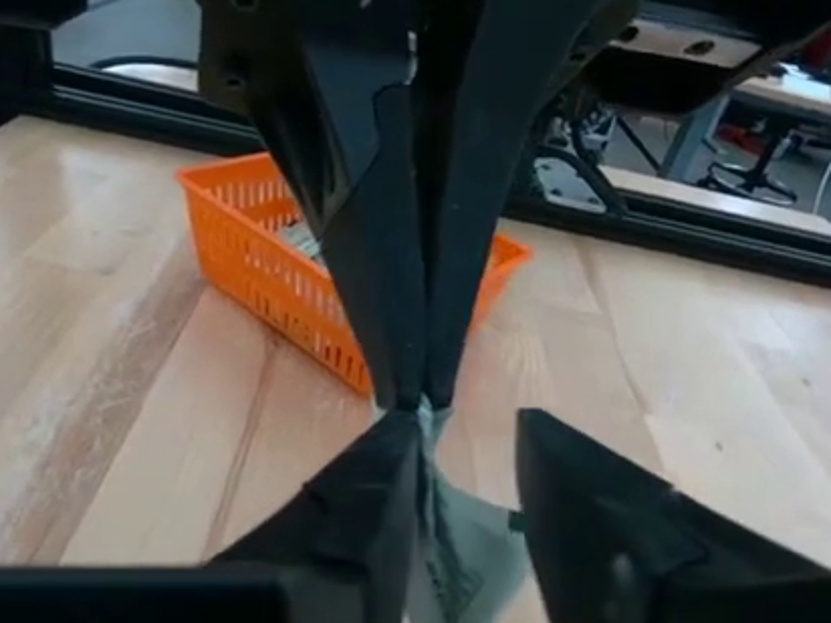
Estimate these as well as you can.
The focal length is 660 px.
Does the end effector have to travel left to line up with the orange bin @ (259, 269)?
Yes

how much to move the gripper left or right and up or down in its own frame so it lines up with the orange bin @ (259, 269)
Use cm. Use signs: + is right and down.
[-7.6, 2.7]

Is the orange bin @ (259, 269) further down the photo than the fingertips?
No

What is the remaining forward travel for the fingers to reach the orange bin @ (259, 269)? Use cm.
19.7

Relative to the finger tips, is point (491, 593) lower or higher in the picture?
Lower

